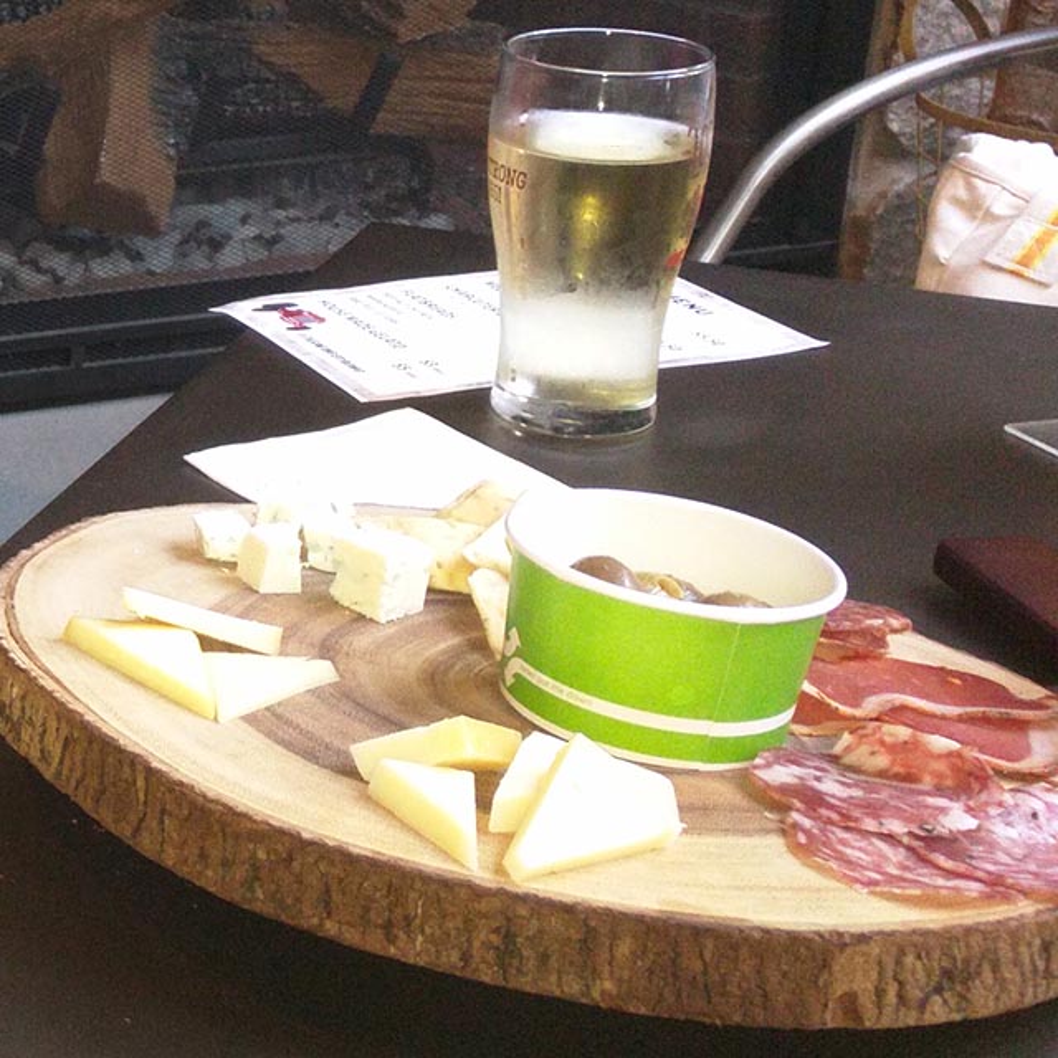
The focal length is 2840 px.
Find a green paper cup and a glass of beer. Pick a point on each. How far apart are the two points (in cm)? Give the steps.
Green paper cup: pixel (652, 637), depth ≈ 76.7 cm
Glass of beer: pixel (590, 217), depth ≈ 102.9 cm
Gap across the image ≈ 14.3 cm
Depth gap = 102.9 - 76.7 = 26.2 cm
Total distance = √(gap across the image² + depth gap²) = √(14.3² + 26.2²) = 29.8 cm
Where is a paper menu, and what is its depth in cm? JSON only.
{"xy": [468, 331], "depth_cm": 119.7}
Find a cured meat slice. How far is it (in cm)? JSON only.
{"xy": [857, 795], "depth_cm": 74.9}
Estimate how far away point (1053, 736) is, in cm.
80.0
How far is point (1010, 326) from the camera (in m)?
1.284
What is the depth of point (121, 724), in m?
0.743
